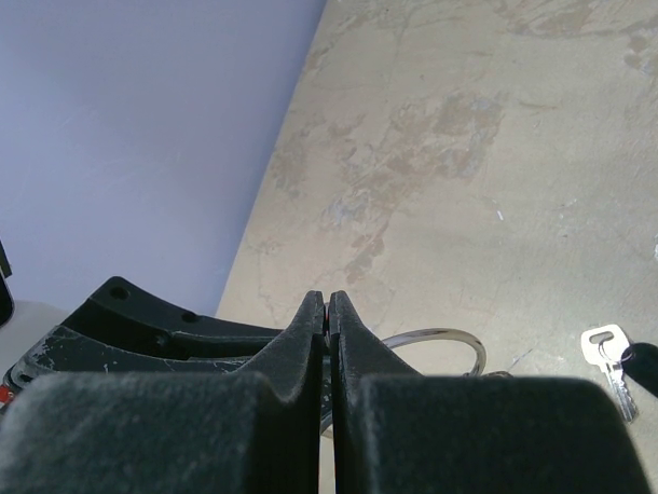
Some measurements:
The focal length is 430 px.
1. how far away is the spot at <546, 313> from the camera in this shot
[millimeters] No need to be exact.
Approximately 278 mm.
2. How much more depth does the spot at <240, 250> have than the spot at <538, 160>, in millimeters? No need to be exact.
Approximately 342 mm.
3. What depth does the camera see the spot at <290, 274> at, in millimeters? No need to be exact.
Approximately 528 mm.
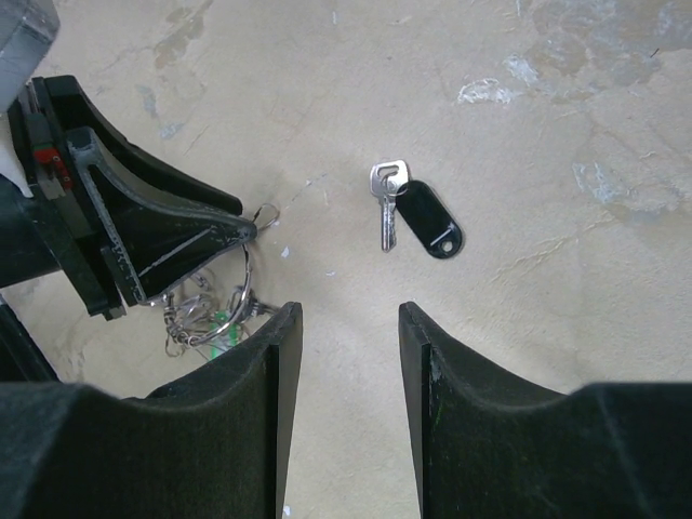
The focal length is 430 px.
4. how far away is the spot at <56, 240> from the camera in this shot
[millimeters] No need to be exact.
Approximately 180 mm.
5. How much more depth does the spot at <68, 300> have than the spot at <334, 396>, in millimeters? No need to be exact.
Approximately 129 mm.
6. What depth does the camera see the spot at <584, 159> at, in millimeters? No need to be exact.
Approximately 206 mm.
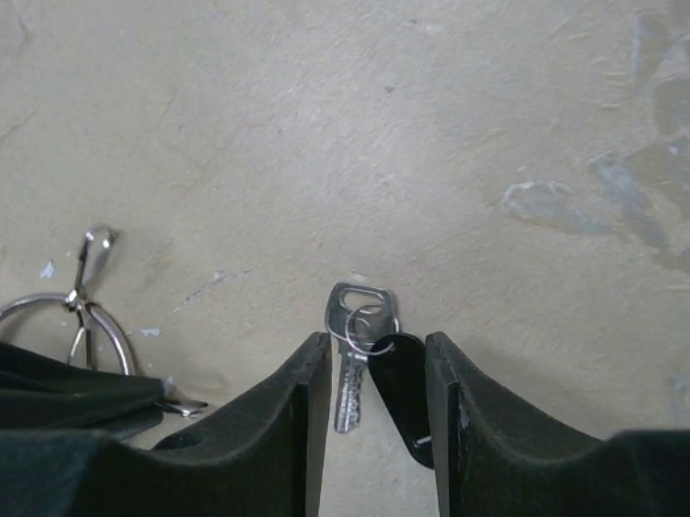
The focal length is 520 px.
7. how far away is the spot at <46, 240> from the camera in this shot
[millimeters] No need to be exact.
Approximately 219 mm.
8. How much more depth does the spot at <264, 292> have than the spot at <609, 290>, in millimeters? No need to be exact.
Approximately 37 mm.
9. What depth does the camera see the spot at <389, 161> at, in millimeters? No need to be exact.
Approximately 174 mm.
